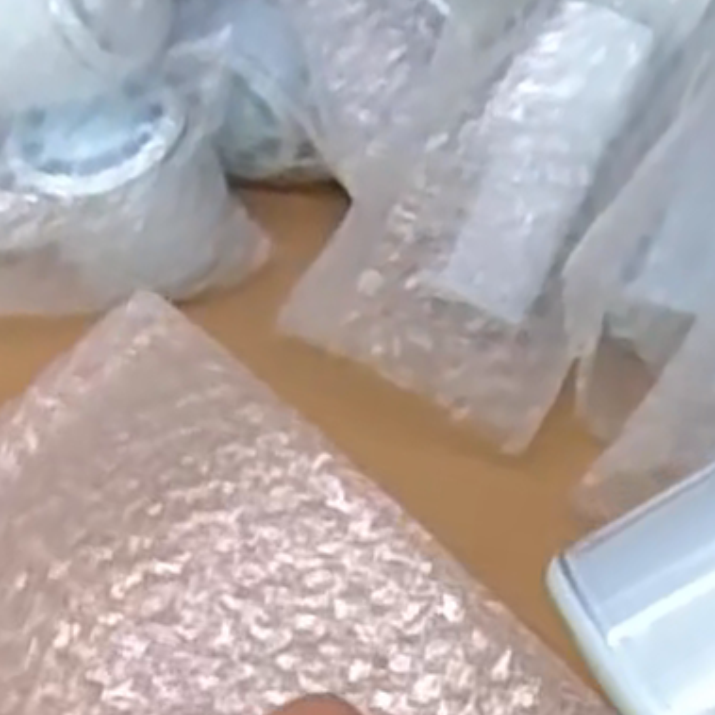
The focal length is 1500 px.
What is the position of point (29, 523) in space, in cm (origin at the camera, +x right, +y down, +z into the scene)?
(-9.3, 4.7, 43.2)

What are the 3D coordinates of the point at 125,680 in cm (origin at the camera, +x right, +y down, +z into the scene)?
(-6.2, 8.6, 40.0)

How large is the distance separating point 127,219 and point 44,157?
3.2 cm

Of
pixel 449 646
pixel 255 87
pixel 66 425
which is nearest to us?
pixel 449 646

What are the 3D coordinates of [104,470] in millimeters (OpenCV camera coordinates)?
(-72, 33, 433)

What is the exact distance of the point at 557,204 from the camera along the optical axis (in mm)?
438

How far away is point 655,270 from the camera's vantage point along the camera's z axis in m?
0.45

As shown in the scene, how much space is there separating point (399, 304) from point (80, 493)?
0.10 metres

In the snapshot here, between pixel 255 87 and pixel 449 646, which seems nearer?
pixel 449 646

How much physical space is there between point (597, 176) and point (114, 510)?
0.563 feet

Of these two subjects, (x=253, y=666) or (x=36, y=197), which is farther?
(x=36, y=197)

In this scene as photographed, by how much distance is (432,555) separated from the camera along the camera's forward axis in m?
0.41

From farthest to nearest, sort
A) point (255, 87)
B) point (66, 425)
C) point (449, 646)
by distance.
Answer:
point (255, 87), point (66, 425), point (449, 646)

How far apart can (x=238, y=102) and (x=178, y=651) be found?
0.20m

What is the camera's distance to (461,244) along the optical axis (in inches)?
16.92

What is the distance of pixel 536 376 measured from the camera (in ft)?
1.44

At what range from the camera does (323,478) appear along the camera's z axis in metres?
0.42

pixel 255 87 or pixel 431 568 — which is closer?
pixel 431 568

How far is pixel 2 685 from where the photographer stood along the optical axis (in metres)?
0.41

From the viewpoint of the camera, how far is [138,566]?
414 mm

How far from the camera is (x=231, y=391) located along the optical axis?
1.436 ft

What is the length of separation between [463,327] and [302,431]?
0.06 metres
